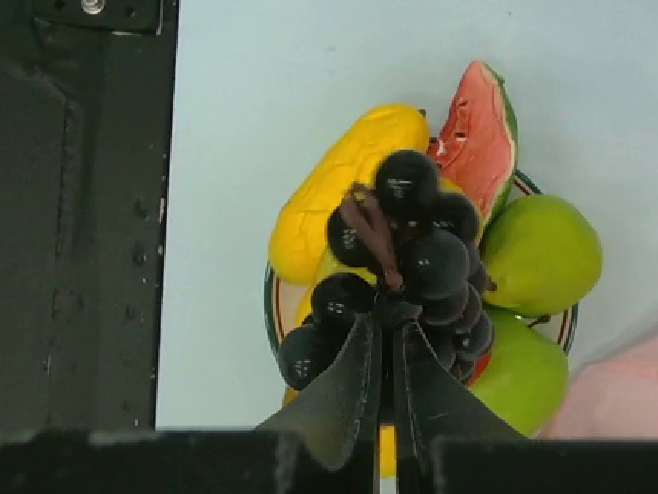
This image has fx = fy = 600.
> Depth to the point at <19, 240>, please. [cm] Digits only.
37.6
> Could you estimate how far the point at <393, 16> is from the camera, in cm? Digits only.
39.3
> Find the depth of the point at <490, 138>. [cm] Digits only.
34.1
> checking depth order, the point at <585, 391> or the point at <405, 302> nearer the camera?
point at <405, 302>
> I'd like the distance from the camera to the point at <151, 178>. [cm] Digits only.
38.3
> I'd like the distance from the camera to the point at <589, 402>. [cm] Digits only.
39.0
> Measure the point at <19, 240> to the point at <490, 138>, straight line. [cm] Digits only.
28.5
